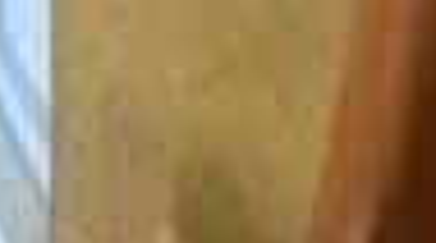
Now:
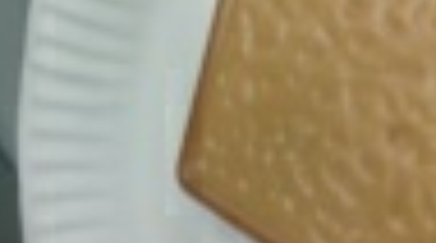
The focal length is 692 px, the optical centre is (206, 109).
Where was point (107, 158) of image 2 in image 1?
out of view
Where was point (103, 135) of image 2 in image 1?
out of view
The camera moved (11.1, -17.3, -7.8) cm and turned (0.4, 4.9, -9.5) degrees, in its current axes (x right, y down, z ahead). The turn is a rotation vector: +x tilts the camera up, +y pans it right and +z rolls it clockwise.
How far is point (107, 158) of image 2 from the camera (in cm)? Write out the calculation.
Same point in image 1: out of view, so can't triangulate
Depth by eye ≈ 19.0 cm
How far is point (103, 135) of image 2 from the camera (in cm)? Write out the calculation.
Same point in image 1: out of view, so can't triangulate
Depth by eye ≈ 19.0 cm
